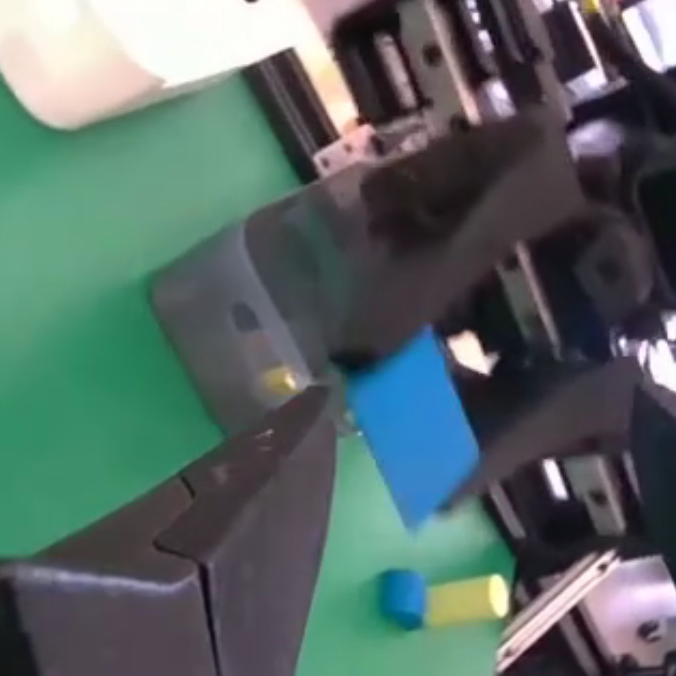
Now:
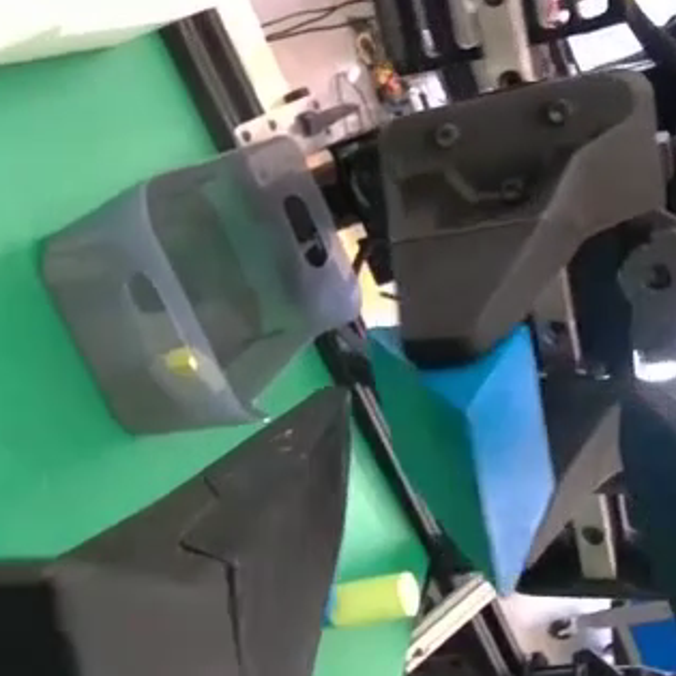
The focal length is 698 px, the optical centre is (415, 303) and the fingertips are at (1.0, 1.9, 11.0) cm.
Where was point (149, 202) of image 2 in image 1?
[247, 237]
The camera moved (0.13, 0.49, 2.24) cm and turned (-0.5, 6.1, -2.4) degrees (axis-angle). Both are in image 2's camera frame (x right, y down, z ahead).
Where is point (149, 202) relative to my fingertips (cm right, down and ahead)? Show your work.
In image 1: (247, 237)
Lens distortion: small
Corrected for the turn = (247, 237) rotated by (0.5, -6.1, 2.4) degrees = (169, 220)
Shift in x = 169 − 149 = 20 px
Pixels from centre = 169 − 415 = -246 px
Depth = (focal length × move right − pixels from centre × move ahead) / shift = (698 × 0.13 − (-246) × 2.24) / 20 = (90.74 − (-551.04)) / 20 = 641.78 / 20 = 32.1 cm
Right of the camera = (x − centre x) × depth / focal length = (149 − 415) × 32.1 / 698 = -12.2 cm
Down from the camera = (y − centre y) × depth / focal length = (202 − 303) × 32.1 / 698 = -4.6 cm
Offset = (right, down, depth) − fingertips = (-12.2, -4.6, 32.1) − (1.0, 1.9, 11.0) = (-13.2, -6.5, 21.1) cm
Would the fingertips close on that exact spot? no
